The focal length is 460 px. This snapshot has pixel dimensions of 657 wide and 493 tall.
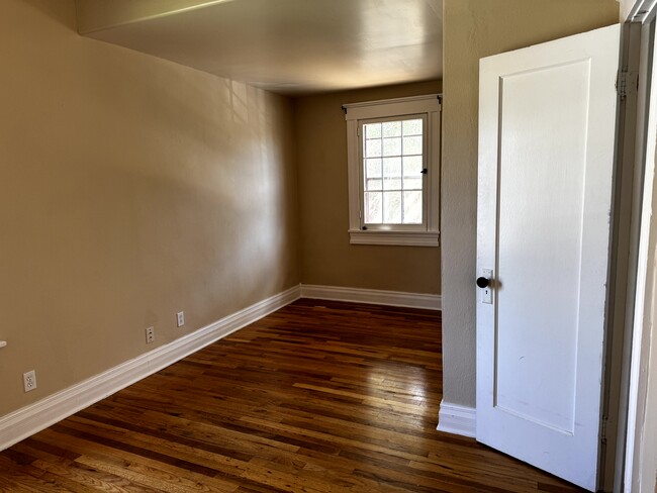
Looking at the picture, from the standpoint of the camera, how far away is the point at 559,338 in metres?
2.10

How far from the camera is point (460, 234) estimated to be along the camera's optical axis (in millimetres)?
2428

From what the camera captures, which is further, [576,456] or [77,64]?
[77,64]

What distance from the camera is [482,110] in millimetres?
2211

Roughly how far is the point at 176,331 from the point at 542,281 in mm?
2860

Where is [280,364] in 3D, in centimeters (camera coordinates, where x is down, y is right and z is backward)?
(93, -38, -364)

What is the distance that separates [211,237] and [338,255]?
70.1 inches

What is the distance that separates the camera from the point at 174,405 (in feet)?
9.83

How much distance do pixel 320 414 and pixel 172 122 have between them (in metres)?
2.51

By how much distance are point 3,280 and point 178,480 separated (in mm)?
1460

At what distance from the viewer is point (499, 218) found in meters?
2.22

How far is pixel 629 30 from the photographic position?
1.80 m

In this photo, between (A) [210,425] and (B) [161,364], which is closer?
(A) [210,425]

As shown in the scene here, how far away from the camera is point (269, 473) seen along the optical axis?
2.26m

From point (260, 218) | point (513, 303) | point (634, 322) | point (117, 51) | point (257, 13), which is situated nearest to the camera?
point (634, 322)

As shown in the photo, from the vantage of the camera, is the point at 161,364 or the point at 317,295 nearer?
the point at 161,364

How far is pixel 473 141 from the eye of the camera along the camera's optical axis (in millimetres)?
2332

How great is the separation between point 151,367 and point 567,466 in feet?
9.28

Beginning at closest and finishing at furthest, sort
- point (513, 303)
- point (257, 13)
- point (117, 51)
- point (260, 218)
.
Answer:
point (513, 303) → point (257, 13) → point (117, 51) → point (260, 218)

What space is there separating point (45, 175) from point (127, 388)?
1547 mm

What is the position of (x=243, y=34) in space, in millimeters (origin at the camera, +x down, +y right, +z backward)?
(-1384, -558, -3027)

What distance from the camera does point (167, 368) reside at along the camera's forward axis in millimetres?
3635

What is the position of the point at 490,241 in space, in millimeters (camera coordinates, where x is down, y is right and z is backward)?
(-22, 794, -2266)
